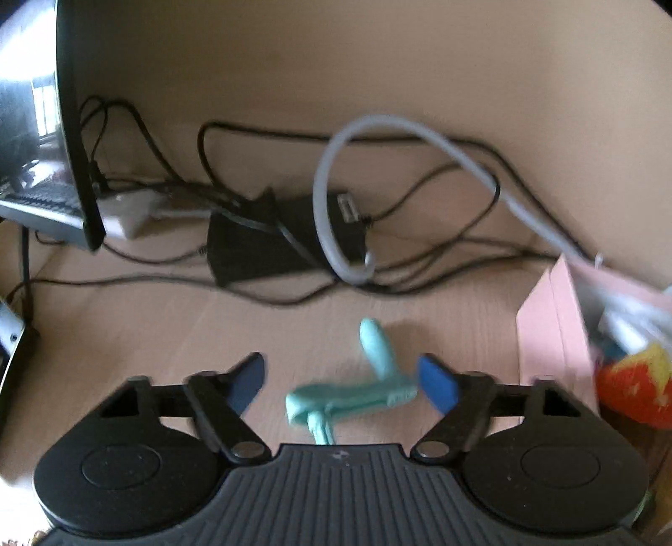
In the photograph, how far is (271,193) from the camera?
9.14 inches

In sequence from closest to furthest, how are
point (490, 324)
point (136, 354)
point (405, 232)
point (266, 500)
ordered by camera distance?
point (266, 500) < point (136, 354) < point (490, 324) < point (405, 232)

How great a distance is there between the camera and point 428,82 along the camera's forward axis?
6.64 inches

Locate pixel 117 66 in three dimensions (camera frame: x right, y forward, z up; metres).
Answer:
(-0.206, 0.185, 0.201)

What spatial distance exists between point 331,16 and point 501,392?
21.8 cm

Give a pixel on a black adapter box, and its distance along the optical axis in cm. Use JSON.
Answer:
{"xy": [273, 243], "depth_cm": 20.5}

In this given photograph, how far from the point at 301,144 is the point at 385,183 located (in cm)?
7.0

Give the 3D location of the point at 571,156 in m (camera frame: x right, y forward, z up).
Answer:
(0.164, 0.170, 0.092)

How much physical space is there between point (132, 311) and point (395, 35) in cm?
26.0

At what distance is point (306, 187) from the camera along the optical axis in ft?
0.815

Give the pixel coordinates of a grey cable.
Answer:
[321,201]

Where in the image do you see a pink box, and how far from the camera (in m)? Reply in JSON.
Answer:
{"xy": [550, 323], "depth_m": 0.158}

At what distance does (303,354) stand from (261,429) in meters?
0.053

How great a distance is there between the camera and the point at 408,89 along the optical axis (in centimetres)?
17.6

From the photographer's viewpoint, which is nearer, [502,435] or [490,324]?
[502,435]

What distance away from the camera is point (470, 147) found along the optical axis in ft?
0.627

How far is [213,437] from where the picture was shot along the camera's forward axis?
6.0cm

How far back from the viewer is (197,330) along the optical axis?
0.195 meters

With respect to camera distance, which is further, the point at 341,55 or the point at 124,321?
the point at 124,321

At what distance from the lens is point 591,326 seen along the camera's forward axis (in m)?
0.182
